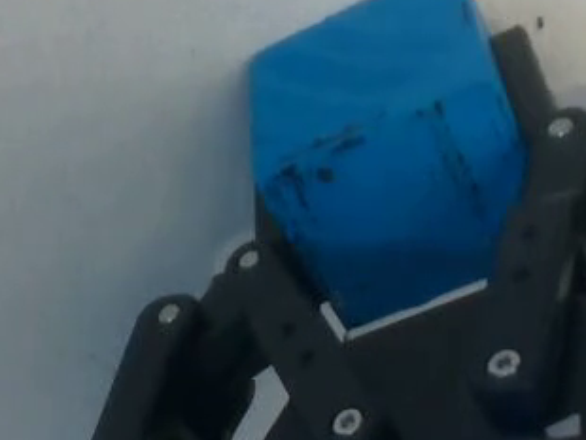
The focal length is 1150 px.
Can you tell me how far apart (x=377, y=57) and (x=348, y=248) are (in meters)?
0.04

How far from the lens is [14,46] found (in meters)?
0.26

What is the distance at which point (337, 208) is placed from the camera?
0.694ft

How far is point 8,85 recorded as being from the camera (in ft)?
0.85

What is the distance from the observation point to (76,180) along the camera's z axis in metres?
0.28

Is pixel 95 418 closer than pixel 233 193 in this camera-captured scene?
No

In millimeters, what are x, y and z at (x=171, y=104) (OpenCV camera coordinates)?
(-28, -26, 265)

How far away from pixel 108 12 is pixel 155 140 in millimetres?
33

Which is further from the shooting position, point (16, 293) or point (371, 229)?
point (16, 293)

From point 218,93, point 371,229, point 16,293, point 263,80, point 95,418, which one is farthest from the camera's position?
point 95,418

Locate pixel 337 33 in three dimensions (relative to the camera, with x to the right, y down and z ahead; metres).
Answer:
(0.009, -0.039, 0.245)

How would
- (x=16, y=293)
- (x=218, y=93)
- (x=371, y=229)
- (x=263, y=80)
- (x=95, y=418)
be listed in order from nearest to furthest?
(x=371, y=229) < (x=263, y=80) < (x=218, y=93) < (x=16, y=293) < (x=95, y=418)

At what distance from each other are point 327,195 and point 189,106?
6.7cm

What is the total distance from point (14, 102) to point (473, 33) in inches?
4.24

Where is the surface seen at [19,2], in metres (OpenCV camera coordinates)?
(-0.058, -0.046, 0.249)

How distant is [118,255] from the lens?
0.944 feet

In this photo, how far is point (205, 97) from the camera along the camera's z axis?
0.26 metres

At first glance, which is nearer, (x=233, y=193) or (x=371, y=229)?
(x=371, y=229)

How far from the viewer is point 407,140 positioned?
0.671 ft

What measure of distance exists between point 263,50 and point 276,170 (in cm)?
5.6

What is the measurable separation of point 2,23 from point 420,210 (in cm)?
10.4

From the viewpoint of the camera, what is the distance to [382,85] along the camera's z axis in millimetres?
215

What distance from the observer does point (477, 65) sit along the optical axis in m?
0.20
